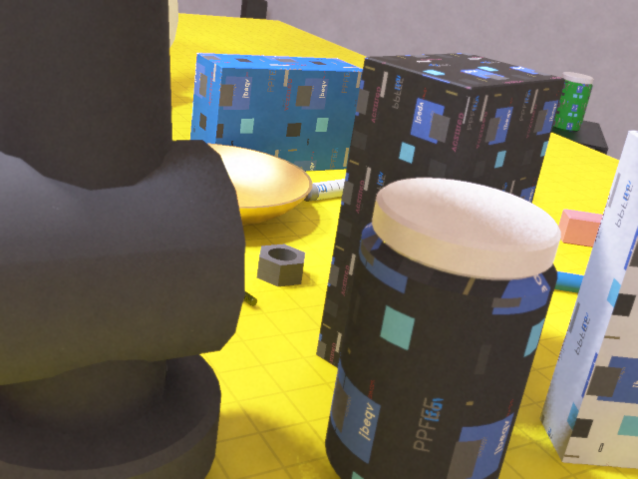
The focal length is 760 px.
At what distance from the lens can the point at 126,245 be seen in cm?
27.5

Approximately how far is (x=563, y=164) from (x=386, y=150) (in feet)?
2.06

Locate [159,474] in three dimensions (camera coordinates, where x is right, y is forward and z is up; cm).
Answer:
(-6.4, 30.3, -9.4)

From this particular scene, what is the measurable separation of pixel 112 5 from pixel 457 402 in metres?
0.20

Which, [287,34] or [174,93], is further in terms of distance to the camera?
[287,34]

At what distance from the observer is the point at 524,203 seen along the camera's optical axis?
33.8 cm

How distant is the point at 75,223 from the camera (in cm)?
26.8

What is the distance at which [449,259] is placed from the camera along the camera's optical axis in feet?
0.95

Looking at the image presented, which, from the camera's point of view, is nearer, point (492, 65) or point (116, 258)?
point (116, 258)

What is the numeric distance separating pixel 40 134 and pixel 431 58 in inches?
8.68

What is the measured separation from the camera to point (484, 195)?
341 mm

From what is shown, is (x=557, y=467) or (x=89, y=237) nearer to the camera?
(x=89, y=237)

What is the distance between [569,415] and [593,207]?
1.522ft

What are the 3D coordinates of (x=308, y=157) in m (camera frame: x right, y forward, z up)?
(-0.011, 0.768, 0.083)

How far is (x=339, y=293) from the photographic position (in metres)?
0.43

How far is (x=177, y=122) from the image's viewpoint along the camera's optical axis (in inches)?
34.44

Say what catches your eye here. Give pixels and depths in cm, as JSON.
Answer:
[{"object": "box", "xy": [277, 106], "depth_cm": 72.5}, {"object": "block", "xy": [579, 228], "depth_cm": 68.2}, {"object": "nut", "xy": [280, 264], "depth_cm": 52.1}, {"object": "jar", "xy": [440, 331], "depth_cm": 29.7}]

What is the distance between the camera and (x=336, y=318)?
1.425ft
